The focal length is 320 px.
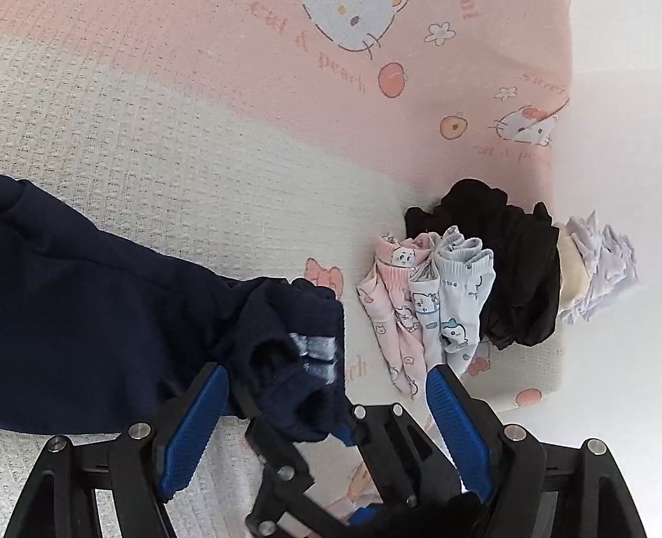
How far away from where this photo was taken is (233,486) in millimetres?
171

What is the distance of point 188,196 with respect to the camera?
179 mm

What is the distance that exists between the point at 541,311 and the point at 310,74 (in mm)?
401

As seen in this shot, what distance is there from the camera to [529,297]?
35.5cm

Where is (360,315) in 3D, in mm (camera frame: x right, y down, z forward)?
(29, 46, 308)

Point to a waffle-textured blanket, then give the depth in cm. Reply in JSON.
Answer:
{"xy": [135, 100], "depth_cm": 14.7}

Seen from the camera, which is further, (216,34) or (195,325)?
(216,34)

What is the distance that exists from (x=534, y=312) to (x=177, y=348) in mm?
413

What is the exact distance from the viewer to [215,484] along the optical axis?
16.1cm

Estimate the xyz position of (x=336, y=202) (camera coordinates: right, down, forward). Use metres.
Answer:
(0.005, -0.064, 0.303)

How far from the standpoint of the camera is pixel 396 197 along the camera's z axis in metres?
0.412

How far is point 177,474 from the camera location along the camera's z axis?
0.193 ft

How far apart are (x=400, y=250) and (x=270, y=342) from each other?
0.668 feet

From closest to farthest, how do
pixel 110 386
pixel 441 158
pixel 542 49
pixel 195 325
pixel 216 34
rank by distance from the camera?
pixel 110 386 < pixel 195 325 < pixel 216 34 < pixel 542 49 < pixel 441 158

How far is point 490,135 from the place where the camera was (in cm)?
50.4

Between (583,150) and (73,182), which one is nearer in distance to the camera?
(73,182)

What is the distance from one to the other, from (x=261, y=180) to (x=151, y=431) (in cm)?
19.9

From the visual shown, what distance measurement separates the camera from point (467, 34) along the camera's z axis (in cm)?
30.8
